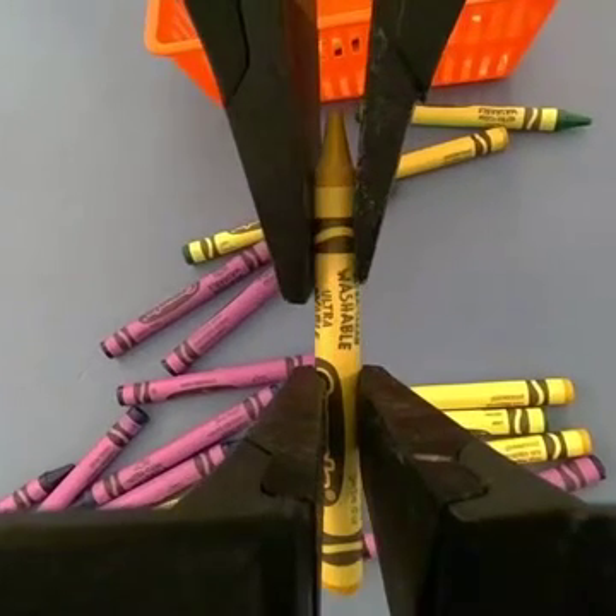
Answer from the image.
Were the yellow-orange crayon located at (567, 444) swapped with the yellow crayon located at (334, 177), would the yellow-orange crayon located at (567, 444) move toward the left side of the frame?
yes

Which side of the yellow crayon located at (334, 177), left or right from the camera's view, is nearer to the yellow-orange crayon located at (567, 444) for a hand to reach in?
right

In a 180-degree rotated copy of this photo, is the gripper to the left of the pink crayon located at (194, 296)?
yes

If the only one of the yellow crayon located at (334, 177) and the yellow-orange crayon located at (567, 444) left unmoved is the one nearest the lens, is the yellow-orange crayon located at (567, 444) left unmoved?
no

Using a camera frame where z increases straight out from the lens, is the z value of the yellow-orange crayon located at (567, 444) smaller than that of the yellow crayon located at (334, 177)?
no

